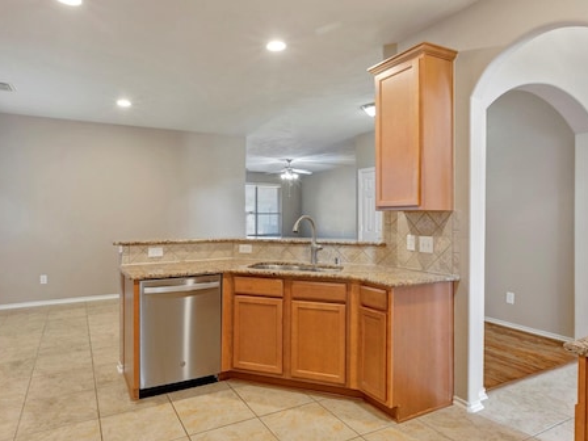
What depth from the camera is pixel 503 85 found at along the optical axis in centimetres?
289

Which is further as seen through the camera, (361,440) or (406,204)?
(406,204)

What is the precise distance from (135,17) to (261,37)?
3.09ft

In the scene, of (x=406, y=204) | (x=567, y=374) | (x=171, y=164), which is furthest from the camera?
(x=171, y=164)

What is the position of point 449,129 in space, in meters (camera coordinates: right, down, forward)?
(1.05, -0.62, 2.69)

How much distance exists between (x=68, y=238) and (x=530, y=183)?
19.3 ft

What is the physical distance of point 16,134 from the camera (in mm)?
4853

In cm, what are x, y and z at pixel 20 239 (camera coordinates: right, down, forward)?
(-377, 26, 489)

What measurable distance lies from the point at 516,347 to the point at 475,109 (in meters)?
2.50

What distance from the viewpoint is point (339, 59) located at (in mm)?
3451

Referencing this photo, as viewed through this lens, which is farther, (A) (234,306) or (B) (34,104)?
(B) (34,104)

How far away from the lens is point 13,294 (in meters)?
4.84

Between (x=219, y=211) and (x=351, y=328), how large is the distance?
169 inches

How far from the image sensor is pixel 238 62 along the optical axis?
3429mm

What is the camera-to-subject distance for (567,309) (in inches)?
160

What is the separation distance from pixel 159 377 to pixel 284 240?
145cm

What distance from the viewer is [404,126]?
8.67 ft

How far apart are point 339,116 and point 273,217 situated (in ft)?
21.1

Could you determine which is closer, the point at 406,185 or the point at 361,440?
the point at 361,440

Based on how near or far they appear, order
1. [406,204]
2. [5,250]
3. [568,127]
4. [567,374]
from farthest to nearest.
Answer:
[5,250], [568,127], [567,374], [406,204]

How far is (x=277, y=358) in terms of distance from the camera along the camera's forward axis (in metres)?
2.81

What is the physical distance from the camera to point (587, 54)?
3.46 metres

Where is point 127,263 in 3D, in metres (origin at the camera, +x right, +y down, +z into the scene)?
(-1.34, 0.34, 2.93)
